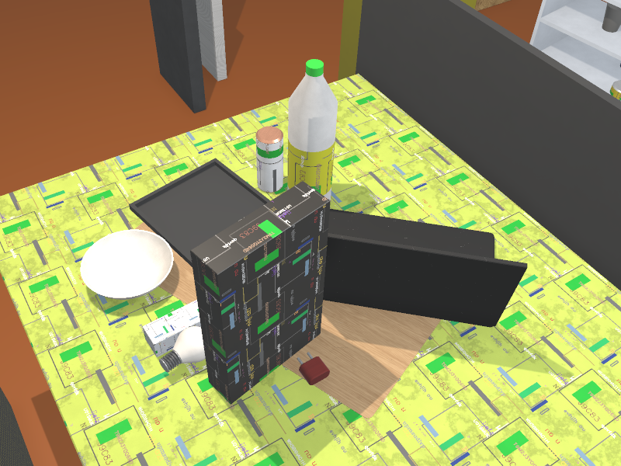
Prompt: Length of the straight line joining the charger at pixel column 313, row 370 and the bulb at pixel column 185, row 349? (in mm)
Response: ~204 mm

Prompt: How far back from the lens is the laptop at pixel column 417, row 269? (in mm)
Response: The depth is 1030 mm.

Prompt: Guess how far the bulb at pixel column 185, row 349 is from the lens. (in mm)
Response: Close to 1042 mm.

Prompt: What depth would a depth sensor at the camera report for the box at pixel column 261, row 288? (in mm)
Response: Its depth is about 902 mm.

Prompt: Which of the spot at pixel column 214, row 359 or the spot at pixel column 128, row 133 is the shorter distance from the camera?
Response: That would be the spot at pixel column 214, row 359.

Prompt: distance camera the charger at pixel column 313, row 370
(in mm)
Response: Around 1053 mm.

Prompt: So how far away from us is the spot at pixel column 211, row 308 in this picture? (in mm)
Response: The depth is 880 mm.

